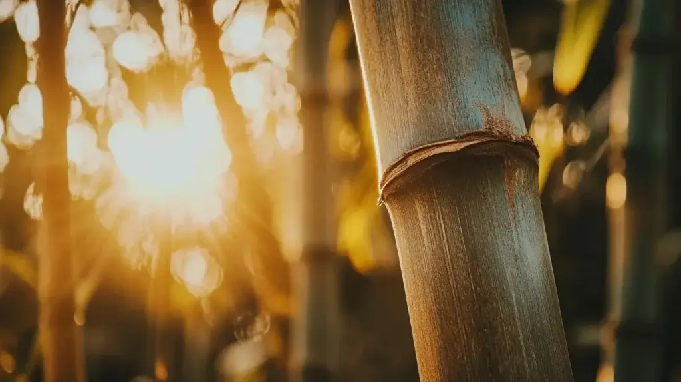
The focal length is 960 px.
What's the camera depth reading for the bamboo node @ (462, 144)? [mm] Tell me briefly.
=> The depth of the bamboo node @ (462, 144) is 571 mm.
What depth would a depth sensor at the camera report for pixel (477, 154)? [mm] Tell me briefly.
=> Looking through the camera, pixel (477, 154) is about 573 mm away.
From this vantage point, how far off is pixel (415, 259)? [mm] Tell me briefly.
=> Measured from the camera, pixel (415, 259) is 584 mm away.
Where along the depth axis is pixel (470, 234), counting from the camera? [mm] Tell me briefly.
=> In camera coordinates, pixel (470, 234) has a depth of 572 mm.
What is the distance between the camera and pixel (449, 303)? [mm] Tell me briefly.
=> The z-distance from the camera to pixel (449, 303) is 572 mm.
